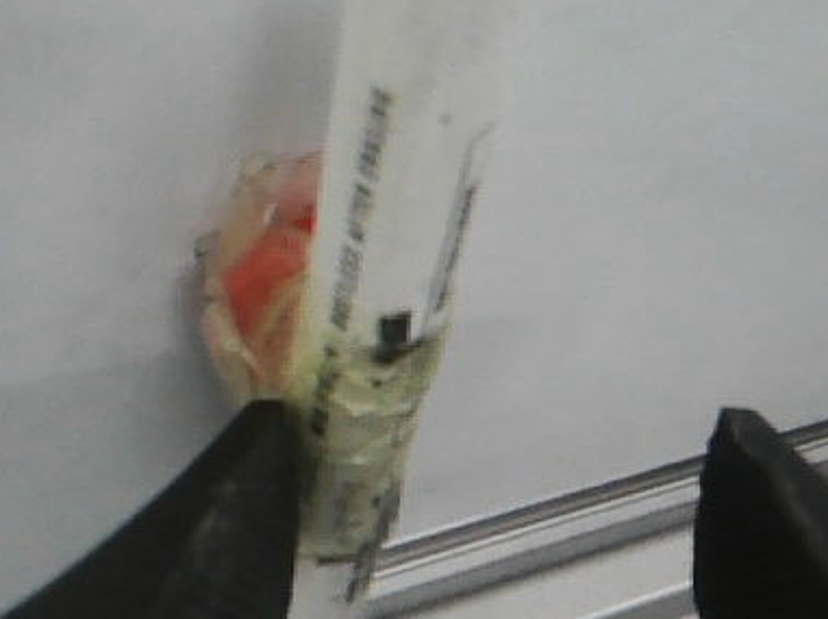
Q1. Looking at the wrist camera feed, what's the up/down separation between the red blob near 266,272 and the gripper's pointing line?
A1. Up by 1.8 cm

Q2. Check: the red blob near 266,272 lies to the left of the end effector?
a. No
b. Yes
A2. b

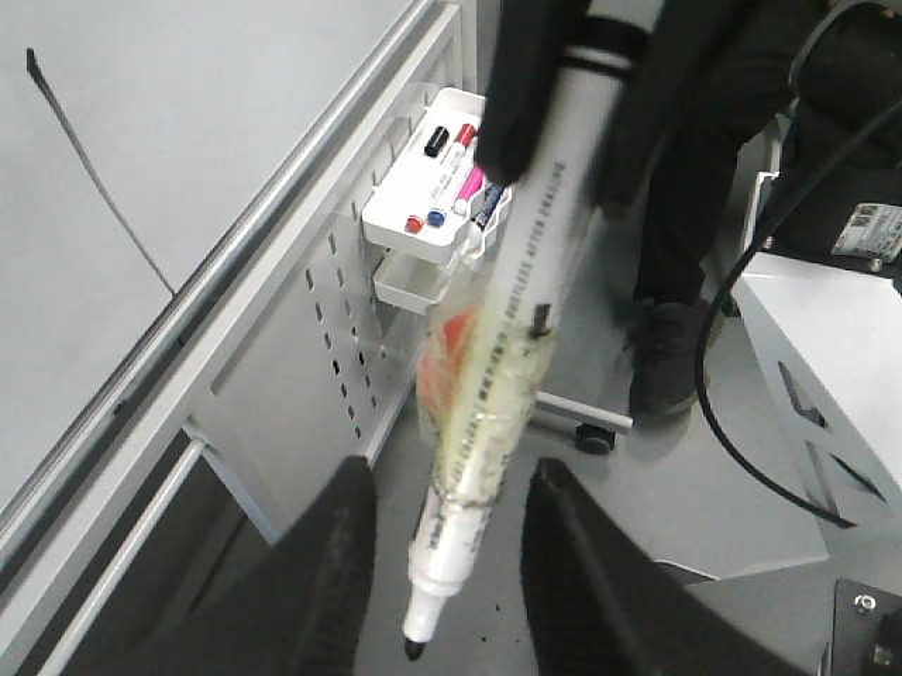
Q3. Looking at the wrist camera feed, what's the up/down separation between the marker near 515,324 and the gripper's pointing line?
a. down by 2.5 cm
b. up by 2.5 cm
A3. b

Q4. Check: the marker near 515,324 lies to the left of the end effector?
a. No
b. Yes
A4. a

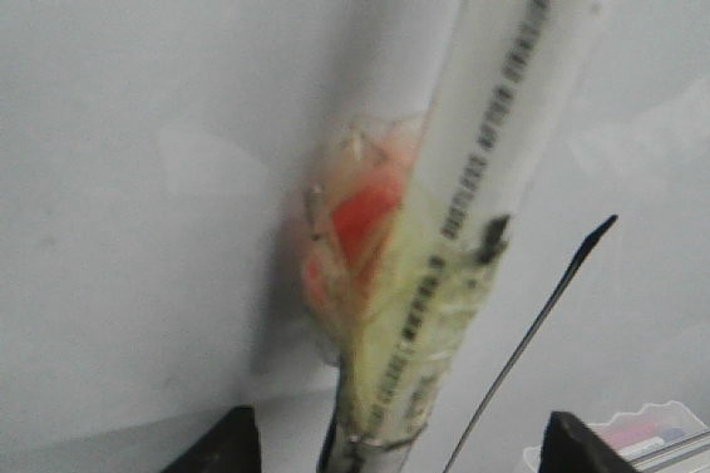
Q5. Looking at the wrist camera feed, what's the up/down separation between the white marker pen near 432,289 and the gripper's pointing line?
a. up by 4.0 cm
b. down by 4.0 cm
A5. a

